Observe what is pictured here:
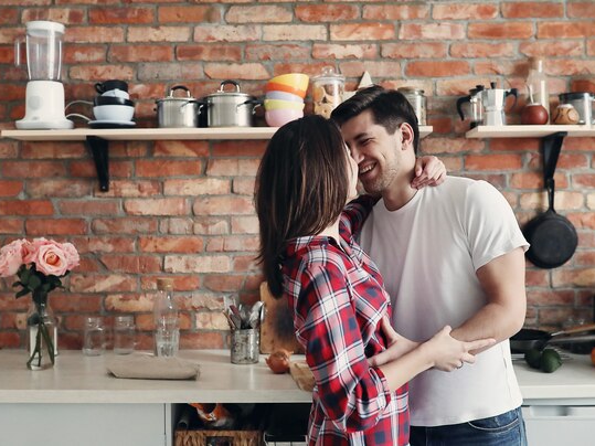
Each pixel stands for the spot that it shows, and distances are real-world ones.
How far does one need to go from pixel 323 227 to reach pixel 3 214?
1831mm

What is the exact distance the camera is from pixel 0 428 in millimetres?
2050

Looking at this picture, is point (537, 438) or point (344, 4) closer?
point (537, 438)

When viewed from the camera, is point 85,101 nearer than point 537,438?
No

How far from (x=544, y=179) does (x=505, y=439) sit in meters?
1.32

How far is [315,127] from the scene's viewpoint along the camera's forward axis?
4.63 ft

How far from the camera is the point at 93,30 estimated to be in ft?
8.81

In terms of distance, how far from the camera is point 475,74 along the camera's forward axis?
2646 mm

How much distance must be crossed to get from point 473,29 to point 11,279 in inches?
84.1

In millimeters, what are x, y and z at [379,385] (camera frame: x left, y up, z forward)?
(-165, -328, 1328)

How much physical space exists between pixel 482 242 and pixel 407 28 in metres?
1.32

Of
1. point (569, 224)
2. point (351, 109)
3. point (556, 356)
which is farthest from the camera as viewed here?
point (569, 224)

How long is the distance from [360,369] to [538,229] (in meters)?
1.57

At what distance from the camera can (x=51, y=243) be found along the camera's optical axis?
232cm

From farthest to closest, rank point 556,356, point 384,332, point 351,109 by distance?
point 556,356 > point 351,109 > point 384,332

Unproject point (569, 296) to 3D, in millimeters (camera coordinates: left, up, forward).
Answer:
(-1096, -296, 2652)

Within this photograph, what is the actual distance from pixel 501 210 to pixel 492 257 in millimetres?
130

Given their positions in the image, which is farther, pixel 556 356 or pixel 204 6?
pixel 204 6

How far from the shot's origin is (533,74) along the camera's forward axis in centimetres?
256

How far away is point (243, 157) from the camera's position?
8.78 ft

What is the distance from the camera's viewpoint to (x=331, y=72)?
8.39 feet

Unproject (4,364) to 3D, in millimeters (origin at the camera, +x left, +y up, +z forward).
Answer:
(1061, -514, 2395)

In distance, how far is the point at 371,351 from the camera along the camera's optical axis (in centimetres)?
147
